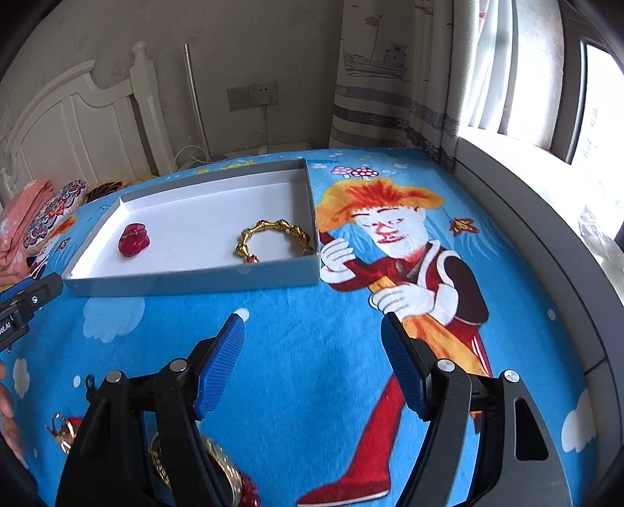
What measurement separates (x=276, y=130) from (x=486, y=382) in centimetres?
90.0

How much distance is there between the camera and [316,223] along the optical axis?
0.602 ft

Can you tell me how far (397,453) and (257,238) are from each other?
0.203 meters

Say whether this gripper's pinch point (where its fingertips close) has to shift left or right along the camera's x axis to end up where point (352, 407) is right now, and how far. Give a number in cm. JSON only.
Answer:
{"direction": "right", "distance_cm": 2.2}

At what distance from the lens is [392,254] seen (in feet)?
0.657

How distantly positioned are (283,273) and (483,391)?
140 mm

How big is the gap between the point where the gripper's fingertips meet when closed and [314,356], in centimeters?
2.9

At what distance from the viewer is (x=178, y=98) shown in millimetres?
626

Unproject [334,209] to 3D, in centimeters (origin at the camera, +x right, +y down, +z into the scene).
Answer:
(2.2, -5.1, 24.9)

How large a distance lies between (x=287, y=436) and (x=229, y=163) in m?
0.366

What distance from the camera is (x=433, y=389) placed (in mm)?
66

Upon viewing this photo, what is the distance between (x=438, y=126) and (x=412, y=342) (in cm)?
35.7

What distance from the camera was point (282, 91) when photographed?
2.234 ft

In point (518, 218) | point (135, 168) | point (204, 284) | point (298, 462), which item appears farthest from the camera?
point (135, 168)

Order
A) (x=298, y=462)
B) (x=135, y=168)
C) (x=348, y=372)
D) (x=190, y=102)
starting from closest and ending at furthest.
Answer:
(x=298, y=462)
(x=348, y=372)
(x=190, y=102)
(x=135, y=168)

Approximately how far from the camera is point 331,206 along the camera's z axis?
0.253 meters

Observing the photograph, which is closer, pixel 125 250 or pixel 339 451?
pixel 339 451

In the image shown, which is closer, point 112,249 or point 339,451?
point 339,451

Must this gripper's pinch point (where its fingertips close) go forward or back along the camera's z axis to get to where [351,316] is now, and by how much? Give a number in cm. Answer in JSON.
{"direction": "forward", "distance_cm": 3.2}

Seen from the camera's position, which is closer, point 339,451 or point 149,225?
point 339,451

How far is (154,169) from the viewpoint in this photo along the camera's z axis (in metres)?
0.776

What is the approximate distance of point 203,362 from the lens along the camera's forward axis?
0.075m

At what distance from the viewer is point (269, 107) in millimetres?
716

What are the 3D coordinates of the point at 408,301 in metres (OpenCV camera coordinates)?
(0.070, 0.032, 0.167)

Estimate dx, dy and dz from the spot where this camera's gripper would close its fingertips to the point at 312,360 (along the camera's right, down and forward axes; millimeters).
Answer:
(-1, 28, 12)

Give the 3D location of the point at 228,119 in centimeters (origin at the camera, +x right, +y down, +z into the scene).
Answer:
(-30.7, -49.9, 72.5)

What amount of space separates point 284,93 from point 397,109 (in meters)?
0.434
